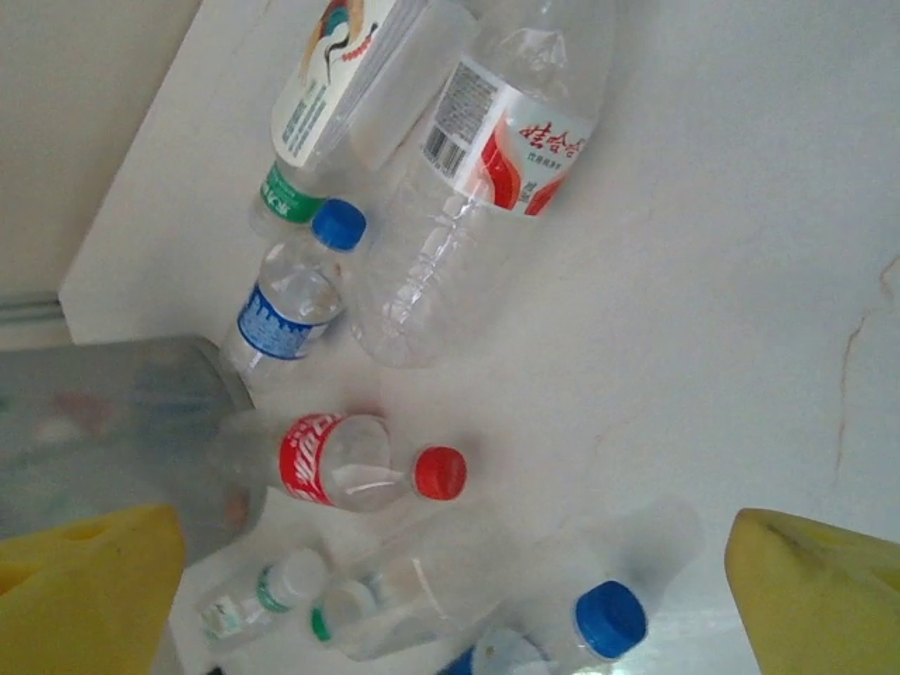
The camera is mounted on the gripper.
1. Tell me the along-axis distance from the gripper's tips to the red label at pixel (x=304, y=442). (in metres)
0.222
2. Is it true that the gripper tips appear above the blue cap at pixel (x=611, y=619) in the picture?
yes
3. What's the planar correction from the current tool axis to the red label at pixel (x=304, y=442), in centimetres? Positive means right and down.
(-9.7, 15.1)
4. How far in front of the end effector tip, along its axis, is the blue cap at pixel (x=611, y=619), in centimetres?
10.0
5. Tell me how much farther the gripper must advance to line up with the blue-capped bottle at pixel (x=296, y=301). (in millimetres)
256
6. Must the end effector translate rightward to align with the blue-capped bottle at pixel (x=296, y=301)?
no
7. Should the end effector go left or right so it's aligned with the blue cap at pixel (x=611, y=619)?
right
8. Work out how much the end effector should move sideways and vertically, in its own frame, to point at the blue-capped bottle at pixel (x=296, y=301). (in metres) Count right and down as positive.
(-0.101, 0.066)
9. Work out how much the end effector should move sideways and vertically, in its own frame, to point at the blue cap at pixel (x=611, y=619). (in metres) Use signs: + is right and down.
(0.073, 0.158)
